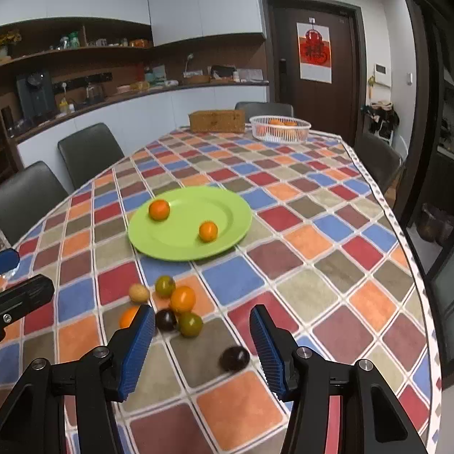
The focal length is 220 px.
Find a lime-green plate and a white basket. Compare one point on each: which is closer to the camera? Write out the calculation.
Lime-green plate: at (173, 239), depth ≈ 37.2 cm
White basket: at (264, 131), depth ≈ 79.1 cm
Comparison: 37.2 < 79.1
Answer: lime-green plate
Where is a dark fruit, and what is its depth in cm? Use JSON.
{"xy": [234, 359], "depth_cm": 20.0}
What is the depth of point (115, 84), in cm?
154.9
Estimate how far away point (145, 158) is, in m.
0.75
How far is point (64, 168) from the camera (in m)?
0.98
